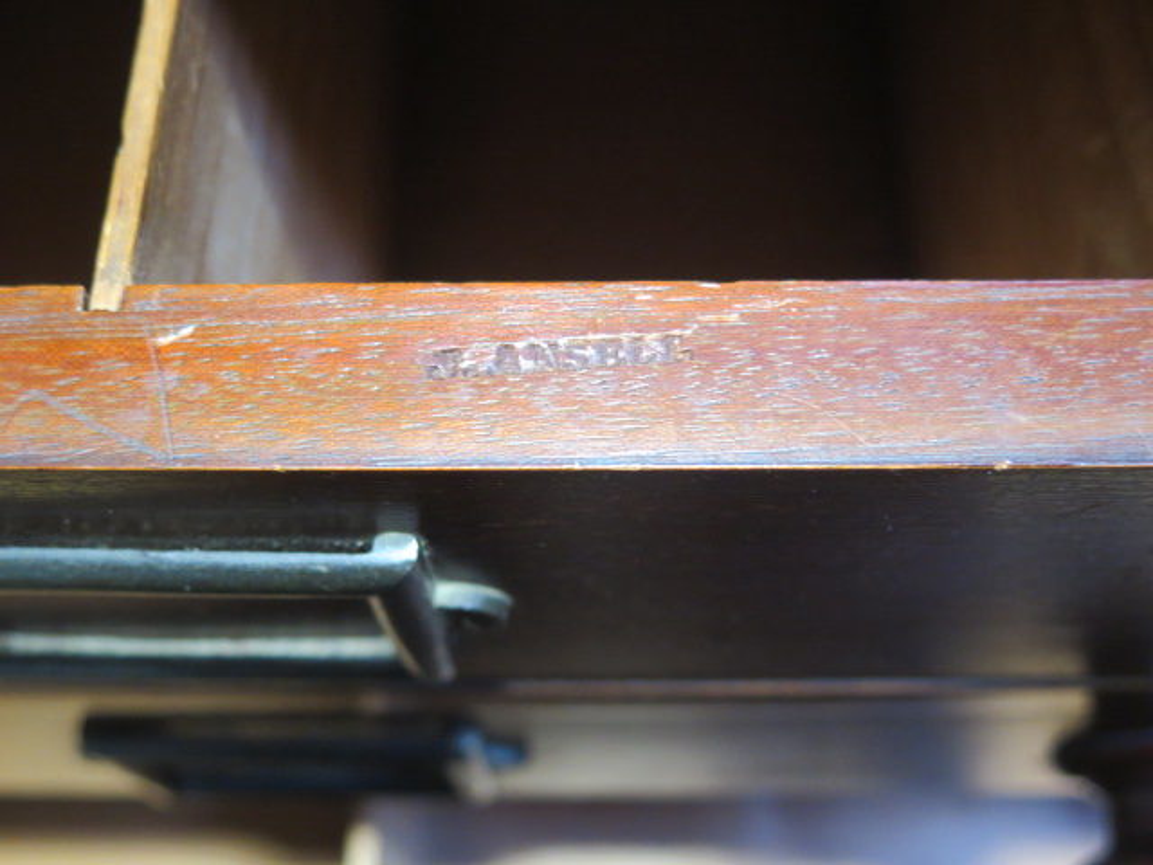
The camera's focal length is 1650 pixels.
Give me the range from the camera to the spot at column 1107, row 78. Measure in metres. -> Approximately 0.259 metres.
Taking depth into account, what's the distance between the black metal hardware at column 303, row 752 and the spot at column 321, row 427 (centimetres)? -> Roughly 16.5 centimetres.
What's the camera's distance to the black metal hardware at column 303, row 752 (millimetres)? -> Depth: 325 millimetres.
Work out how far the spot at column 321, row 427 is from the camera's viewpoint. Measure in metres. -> That's 0.176 metres.
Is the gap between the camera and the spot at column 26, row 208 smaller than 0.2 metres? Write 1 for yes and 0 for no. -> 0
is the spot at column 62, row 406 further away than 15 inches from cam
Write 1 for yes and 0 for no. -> 0
